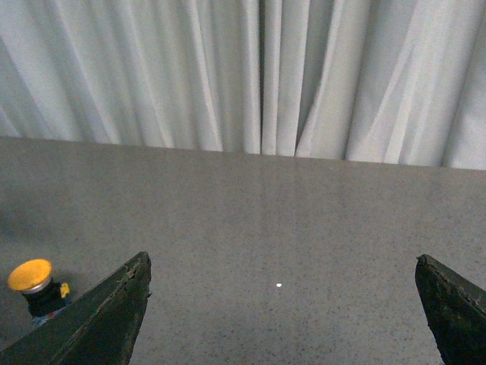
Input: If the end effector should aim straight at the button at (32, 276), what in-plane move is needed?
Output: 23.2 centimeters left, 16.2 centimeters down
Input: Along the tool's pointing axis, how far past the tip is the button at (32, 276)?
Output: ~15.4 centimeters
